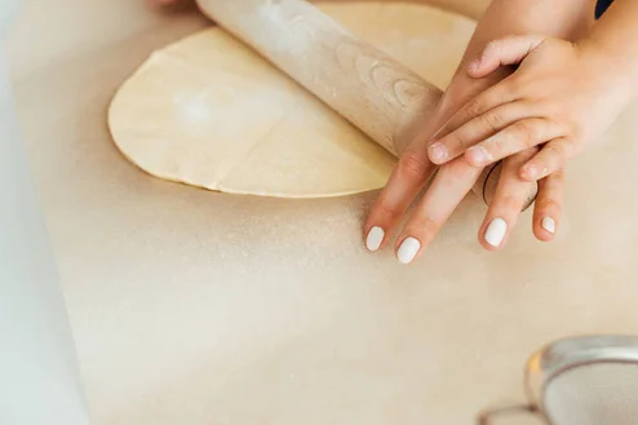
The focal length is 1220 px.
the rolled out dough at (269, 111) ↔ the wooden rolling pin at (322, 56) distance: 4.5 centimetres
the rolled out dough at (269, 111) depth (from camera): 70.4 centimetres
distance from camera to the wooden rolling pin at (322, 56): 69.5 centimetres
